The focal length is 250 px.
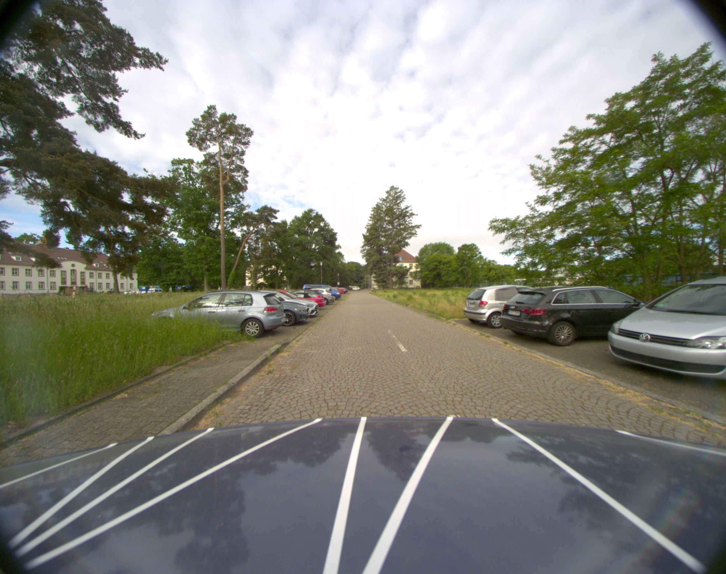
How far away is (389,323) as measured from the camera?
1094 centimetres

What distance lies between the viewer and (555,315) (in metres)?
6.12

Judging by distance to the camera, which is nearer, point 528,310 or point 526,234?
point 528,310

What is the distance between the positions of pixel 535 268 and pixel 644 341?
973cm

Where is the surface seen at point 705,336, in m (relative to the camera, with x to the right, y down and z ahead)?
(4.93, 0.67, 3.68)

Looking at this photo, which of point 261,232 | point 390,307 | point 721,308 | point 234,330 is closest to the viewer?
point 721,308

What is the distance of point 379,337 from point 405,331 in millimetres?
1329

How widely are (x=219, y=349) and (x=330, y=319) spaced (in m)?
7.51

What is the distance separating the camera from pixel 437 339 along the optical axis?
7824mm

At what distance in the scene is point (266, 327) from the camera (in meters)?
7.84

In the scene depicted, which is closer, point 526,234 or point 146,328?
point 146,328

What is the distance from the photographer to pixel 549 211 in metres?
13.7

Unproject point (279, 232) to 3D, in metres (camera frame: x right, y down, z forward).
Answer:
(-19.07, -12.78, 57.28)

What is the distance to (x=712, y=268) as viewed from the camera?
11621 millimetres

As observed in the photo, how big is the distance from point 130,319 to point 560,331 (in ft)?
29.9

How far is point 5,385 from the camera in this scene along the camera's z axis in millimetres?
2905

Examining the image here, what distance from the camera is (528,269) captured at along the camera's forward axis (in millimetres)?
12991

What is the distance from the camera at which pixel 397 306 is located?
2075 centimetres

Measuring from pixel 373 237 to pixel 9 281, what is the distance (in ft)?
332

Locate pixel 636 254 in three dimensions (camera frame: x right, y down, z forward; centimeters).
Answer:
(1131, -148, 1058)

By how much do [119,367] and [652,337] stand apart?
862 cm

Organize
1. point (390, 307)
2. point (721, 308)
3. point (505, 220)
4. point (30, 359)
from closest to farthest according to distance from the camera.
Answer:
point (30, 359) < point (721, 308) < point (505, 220) < point (390, 307)

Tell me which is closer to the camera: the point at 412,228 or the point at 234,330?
the point at 234,330
